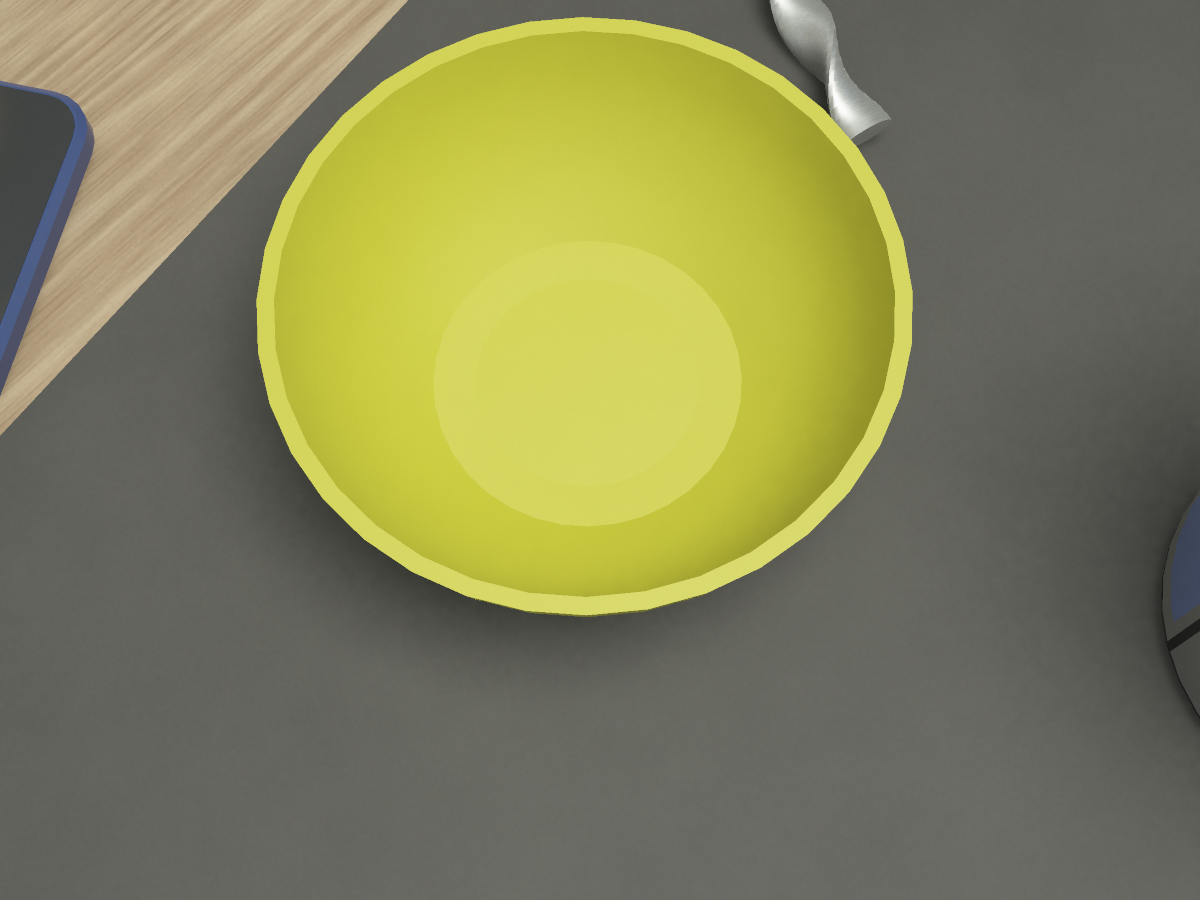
Estimate the camera's range to point x=832, y=425. Use centimeters. Answer: 28.8 cm
Find the real distance, not the image one, between point x=832, y=425 and point x=626, y=35. Use centimeters. Answer: 8.1 cm
Distance, point x=964, y=459 to the bowl seen at x=584, y=316 in centimeters? Answer: 7.9 cm
need distance point x=409, y=337 to point x=2, y=477
Use centimeters. Answer: 8.3 cm
Depth of the bowl seen at x=584, y=316 from the viewer in centimeters? Answer: 31.7 cm
